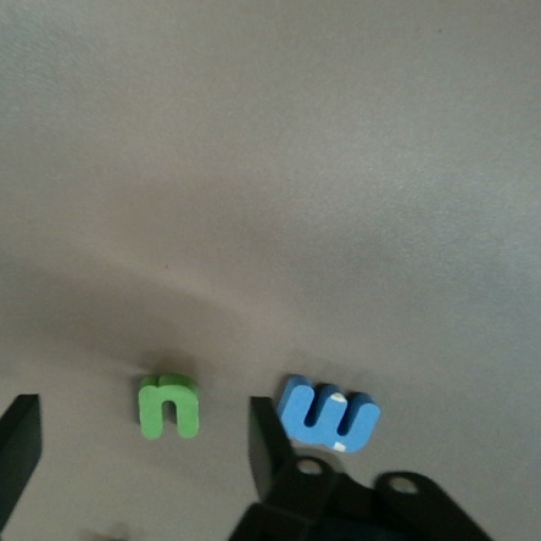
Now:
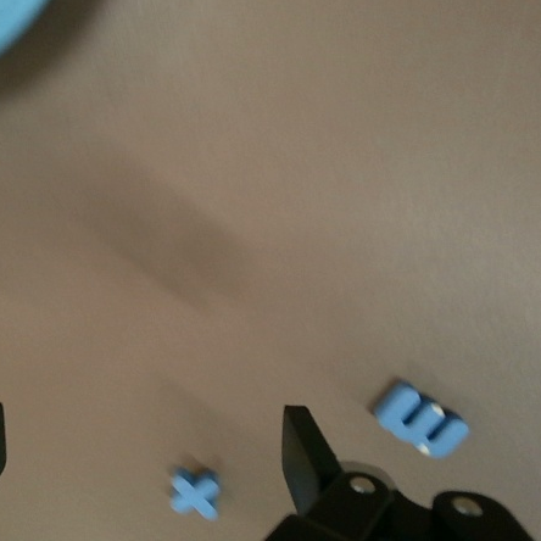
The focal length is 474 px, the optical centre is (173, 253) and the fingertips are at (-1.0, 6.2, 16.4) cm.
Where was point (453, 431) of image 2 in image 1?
[363, 417]
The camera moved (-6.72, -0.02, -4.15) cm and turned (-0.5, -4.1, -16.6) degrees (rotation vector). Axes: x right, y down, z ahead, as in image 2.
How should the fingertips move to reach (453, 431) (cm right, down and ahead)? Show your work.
Match in image 1: (363, 417)
Lens distortion: small
Without the rotation = (363, 417) rotated by (0.5, 4.1, 16.6) degrees = (346, 470)
Shift in x = 346 − 453 = -107 px
Pixels from centre = 346 − 173 = 173 px
Depth = (focal length × move right − pixels from centre × move ahead) / shift = (474 × (-6.72) − 173 × (-4.15)) / (-107) = (-3185.28 − (-717.95)) / (-107) = -2467.33 / (-107) = 23.1 cm
Right of the camera ≈ 13.8 cm
Down from the camera ≈ 8.8 cm
Offset = (right, down, depth) − fingertips = (13.8, 8.8, 23.1) − (-1.0, 6.2, 16.4) = (14.8, 2.6, 6.7) cm
Would the fingertips close on that exact spot? no
